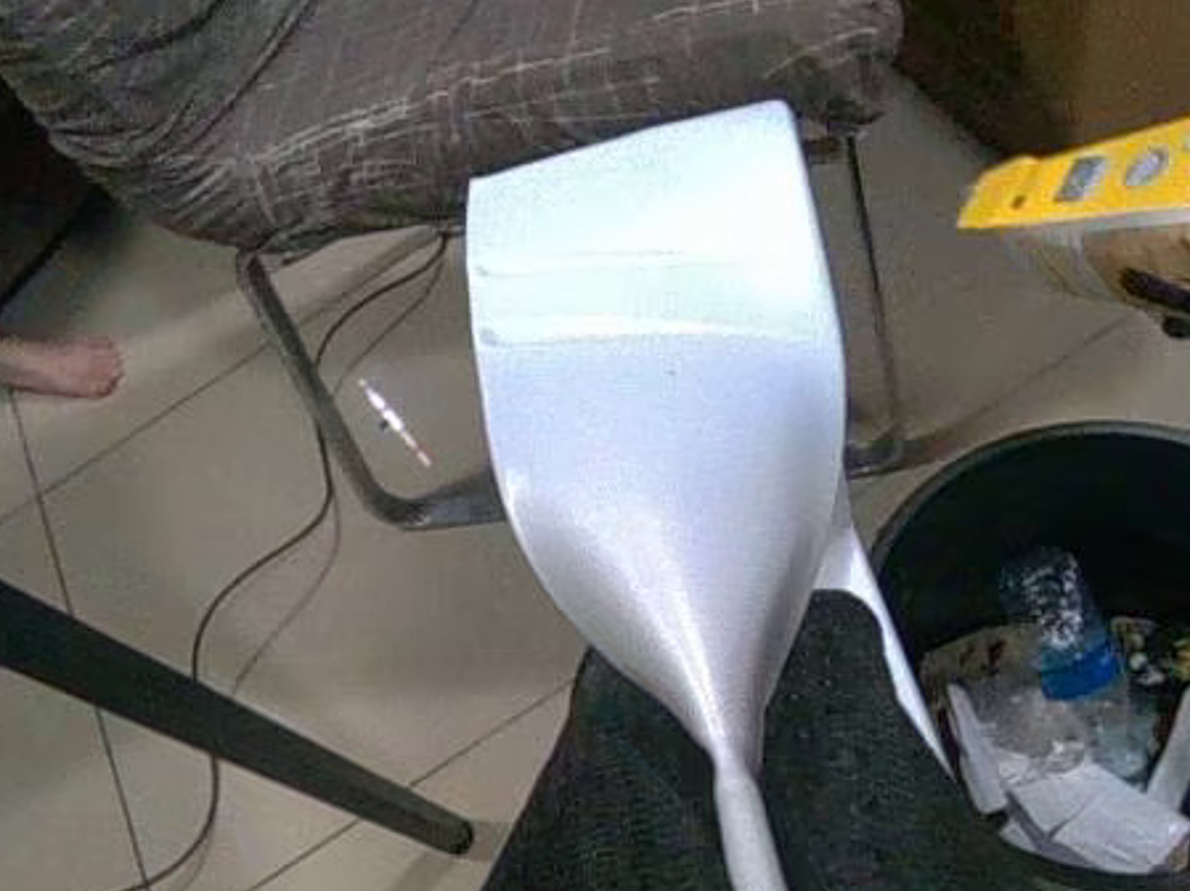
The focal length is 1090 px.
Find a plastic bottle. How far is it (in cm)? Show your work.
Pixel: (1045, 592)
Edges: (1028, 553), (1127, 778)
Size in pixels = √((1127 - 1028)² + (778 - 553)²) = 246 px
Actual size ≈ 14.7 cm
Depth = focal length · actual size / size in pixels = 1090 · 14.7 / 246 = 65.1 cm
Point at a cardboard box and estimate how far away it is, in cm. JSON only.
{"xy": [1056, 38], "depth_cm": 80.1}
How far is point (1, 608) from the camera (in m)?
0.40
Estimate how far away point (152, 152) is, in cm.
59.4
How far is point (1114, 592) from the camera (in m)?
0.66
